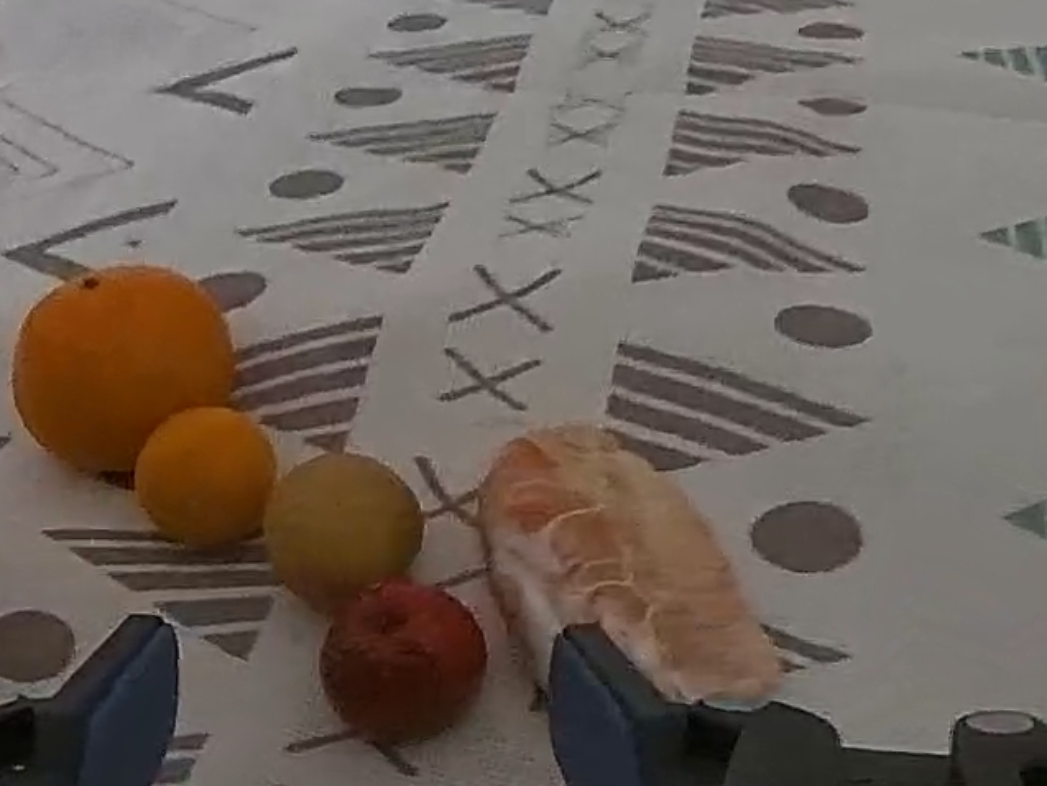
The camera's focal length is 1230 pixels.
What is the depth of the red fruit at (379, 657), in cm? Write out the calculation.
Physical size ≈ 2.4 cm
Edges: (326, 639), (477, 690)
Apparent size = √((477 − 326)² + (690 − 639)²) = 159 px
Distance from the camera = focal length × physical size ÷ apparent size = 1230 × 2.4 ÷ 159 = 18.6 cm
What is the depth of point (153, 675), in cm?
11.9
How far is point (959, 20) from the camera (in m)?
0.32
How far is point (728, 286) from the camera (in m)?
0.24
